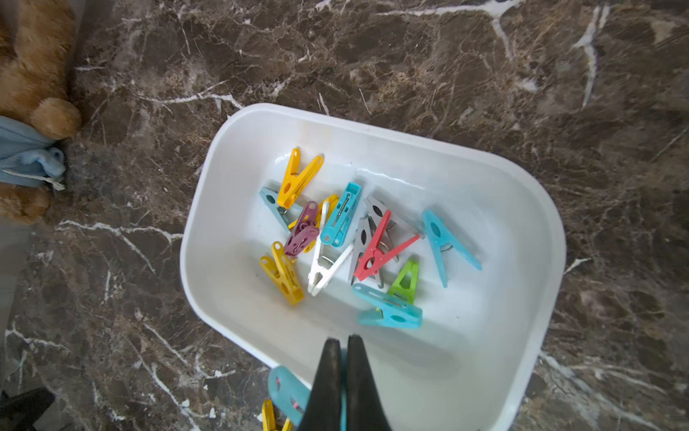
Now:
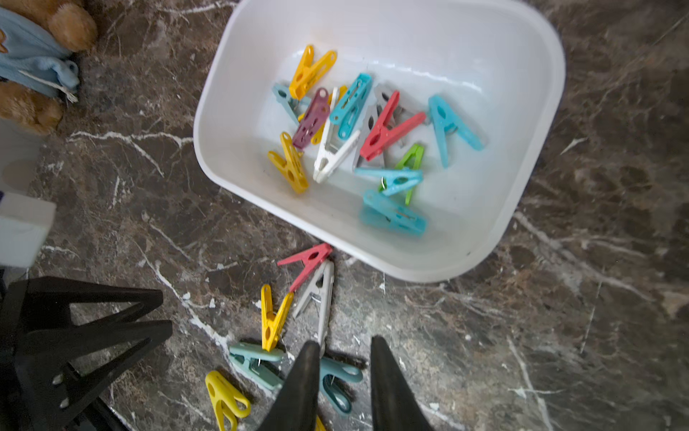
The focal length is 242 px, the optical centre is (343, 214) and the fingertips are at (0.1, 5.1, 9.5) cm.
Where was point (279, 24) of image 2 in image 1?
[263, 137]
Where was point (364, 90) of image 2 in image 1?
[354, 202]
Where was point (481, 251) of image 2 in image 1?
out of view
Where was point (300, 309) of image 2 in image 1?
out of view
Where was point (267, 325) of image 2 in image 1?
out of view
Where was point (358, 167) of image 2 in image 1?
[353, 283]
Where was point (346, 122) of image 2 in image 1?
[337, 240]
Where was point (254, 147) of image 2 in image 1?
[245, 251]
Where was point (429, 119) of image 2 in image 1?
[423, 233]
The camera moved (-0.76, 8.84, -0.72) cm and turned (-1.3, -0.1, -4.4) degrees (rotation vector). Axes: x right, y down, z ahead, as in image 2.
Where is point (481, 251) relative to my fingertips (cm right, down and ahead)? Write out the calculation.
Match in image 1: out of view, so can't triangulate
Depth by eye ≈ 13.2 cm
Right of the camera = (x − centre x) × depth ÷ focal length = (481 − 343) × 13.2 ÷ 242 = 7.5 cm
Down from the camera = (y − centre y) × depth ÷ focal length = (251 − 214) × 13.2 ÷ 242 = 2.0 cm
Offset = (right, down, depth) − fingertips = (7.5, 2.0, 13.2) − (0.1, 5.1, 9.5) = (7.4, -3.1, 3.7) cm
Between the fingers? no
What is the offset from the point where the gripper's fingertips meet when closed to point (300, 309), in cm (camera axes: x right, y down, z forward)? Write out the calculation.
Match in image 1: out of view, so can't triangulate
Depth by eye ≈ 22.2 cm
Right of the camera ≈ -3.9 cm
Down from the camera ≈ 8.1 cm
Offset = (right, down, depth) − fingertips = (-3.9, 8.1, 22.2) − (0.1, 5.1, 9.5) = (-4.0, 3.0, 12.7) cm
Between the fingers? no
